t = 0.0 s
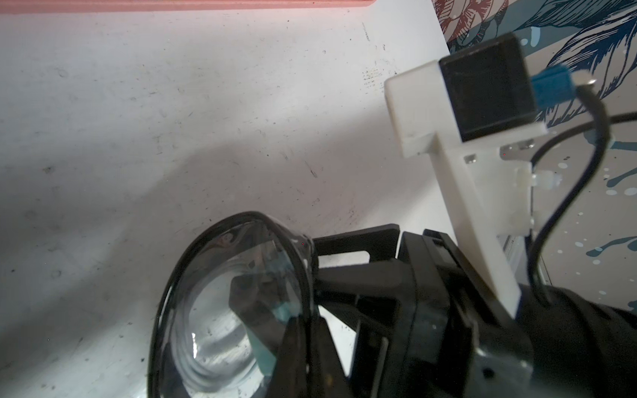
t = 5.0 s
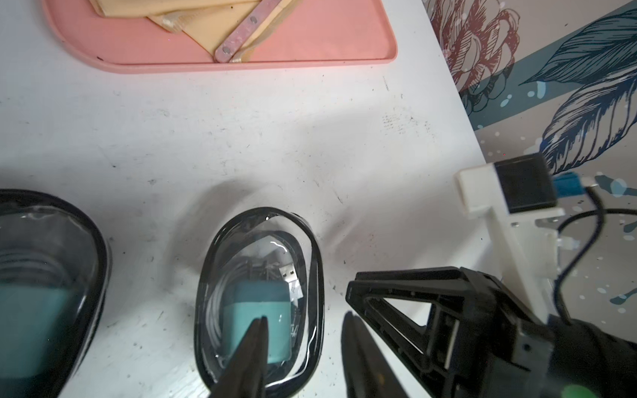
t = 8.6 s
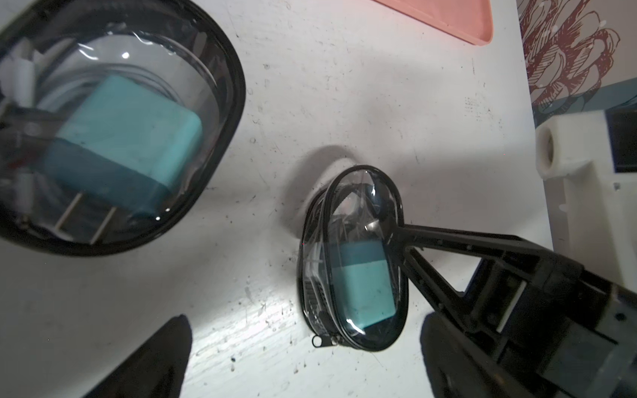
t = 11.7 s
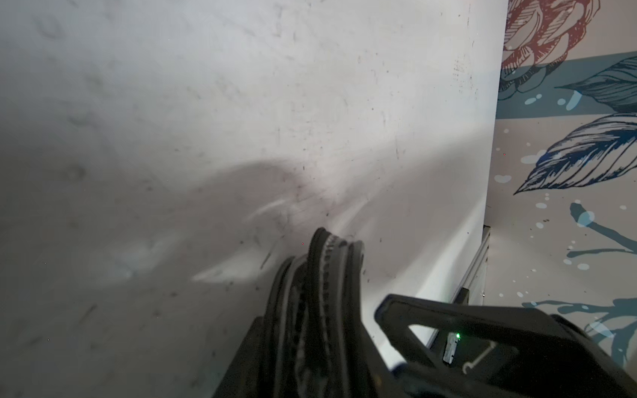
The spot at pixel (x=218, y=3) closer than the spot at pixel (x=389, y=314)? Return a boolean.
True
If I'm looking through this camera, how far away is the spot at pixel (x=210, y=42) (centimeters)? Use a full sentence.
The spot at pixel (x=210, y=42) is at a depth of 7.2 cm.
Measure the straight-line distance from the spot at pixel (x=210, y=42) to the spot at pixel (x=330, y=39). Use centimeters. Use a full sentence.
The distance separating the spot at pixel (x=210, y=42) and the spot at pixel (x=330, y=39) is roughly 5.9 cm.
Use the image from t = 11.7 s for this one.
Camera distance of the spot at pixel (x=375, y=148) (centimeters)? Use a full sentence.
The spot at pixel (x=375, y=148) appears at a camera distance of 15.6 cm.
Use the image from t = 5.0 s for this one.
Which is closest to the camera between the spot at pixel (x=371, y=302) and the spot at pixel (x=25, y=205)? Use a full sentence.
Of the spot at pixel (x=371, y=302) and the spot at pixel (x=25, y=205), the one in front from the camera's view is the spot at pixel (x=25, y=205).
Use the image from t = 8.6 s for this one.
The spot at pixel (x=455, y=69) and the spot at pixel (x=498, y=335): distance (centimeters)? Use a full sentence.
A string stretched from the spot at pixel (x=455, y=69) to the spot at pixel (x=498, y=335) would measure 29.0 cm.
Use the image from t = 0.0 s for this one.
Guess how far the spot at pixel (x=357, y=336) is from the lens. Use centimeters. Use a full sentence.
The camera is separated from the spot at pixel (x=357, y=336) by 9.6 cm.
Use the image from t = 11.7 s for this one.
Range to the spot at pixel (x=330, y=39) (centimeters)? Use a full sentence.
The camera's distance to the spot at pixel (x=330, y=39) comes out to 11.1 cm.
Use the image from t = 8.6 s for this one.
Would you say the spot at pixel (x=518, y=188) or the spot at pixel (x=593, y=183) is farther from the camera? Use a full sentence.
Between the spot at pixel (x=518, y=188) and the spot at pixel (x=593, y=183), the one lying at greater depth is the spot at pixel (x=518, y=188).
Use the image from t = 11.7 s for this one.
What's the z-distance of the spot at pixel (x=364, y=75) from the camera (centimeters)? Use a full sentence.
The spot at pixel (x=364, y=75) has a depth from the camera of 13.6 cm.
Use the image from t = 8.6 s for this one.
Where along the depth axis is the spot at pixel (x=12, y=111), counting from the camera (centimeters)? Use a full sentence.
The estimated depth of the spot at pixel (x=12, y=111) from the camera is 7.8 cm.
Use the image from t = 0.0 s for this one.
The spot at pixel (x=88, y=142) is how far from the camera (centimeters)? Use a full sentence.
The distance between the lens and the spot at pixel (x=88, y=142) is 12.9 cm.
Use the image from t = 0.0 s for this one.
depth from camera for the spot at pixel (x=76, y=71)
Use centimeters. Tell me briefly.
The spot at pixel (x=76, y=71) sits 12.8 cm from the camera.
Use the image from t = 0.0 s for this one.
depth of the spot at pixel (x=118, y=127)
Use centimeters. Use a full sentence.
Relative to the camera, the spot at pixel (x=118, y=127) sits at a depth of 13.8 cm.
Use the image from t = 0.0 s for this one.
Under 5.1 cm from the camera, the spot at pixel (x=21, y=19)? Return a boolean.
False
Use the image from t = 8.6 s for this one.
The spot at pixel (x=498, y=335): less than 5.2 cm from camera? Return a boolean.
False
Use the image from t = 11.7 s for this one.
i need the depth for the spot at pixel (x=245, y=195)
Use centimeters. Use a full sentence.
From the lens, the spot at pixel (x=245, y=195) is about 9.1 cm away.
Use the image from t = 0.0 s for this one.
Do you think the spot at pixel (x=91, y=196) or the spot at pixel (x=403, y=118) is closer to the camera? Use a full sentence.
Between the spot at pixel (x=91, y=196) and the spot at pixel (x=403, y=118), the lens is nearest to the spot at pixel (x=403, y=118).
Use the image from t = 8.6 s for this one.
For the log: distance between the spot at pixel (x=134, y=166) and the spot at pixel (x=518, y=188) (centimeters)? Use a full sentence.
Measured in 3D, the distance from the spot at pixel (x=134, y=166) to the spot at pixel (x=518, y=188) is 49.3 cm.
